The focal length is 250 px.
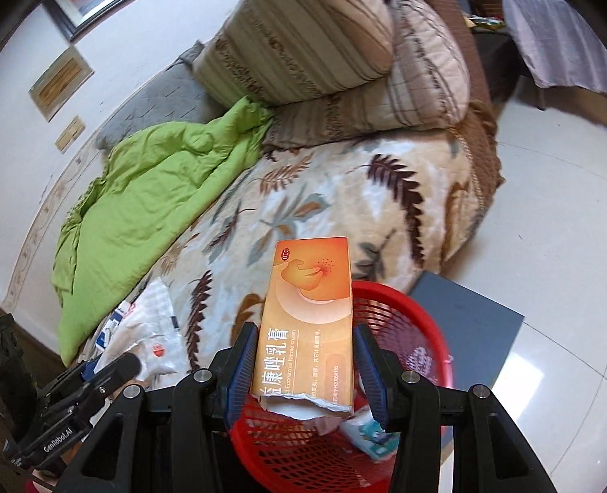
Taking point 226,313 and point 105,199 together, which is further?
point 105,199

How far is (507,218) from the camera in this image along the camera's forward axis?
584 mm

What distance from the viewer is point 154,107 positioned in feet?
2.542

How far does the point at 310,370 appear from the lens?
0.331ft

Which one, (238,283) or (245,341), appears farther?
(238,283)

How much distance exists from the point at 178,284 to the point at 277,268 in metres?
0.428

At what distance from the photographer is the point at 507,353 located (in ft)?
0.760

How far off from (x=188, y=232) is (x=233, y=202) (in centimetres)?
18.3

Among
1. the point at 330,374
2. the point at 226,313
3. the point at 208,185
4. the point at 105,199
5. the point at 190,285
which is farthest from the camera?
the point at 105,199

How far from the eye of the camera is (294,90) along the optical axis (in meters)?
0.560

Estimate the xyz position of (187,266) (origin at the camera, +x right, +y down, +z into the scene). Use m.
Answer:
(-0.259, 0.041, 0.513)

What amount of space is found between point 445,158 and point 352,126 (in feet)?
0.656

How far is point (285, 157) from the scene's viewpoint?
24.44 inches

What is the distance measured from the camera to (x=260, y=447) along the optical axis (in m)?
0.170

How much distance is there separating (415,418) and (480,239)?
74.4 centimetres

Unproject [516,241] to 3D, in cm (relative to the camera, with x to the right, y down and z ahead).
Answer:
(62.4, -2.9, 52.7)

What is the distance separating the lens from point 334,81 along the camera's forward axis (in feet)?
1.366

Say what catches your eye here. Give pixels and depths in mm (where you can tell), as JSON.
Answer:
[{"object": "grey board", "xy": [470, 329], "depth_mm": 287}, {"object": "orange medicine box", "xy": [309, 320], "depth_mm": 119}, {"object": "red mesh basket", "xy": [406, 320]}]
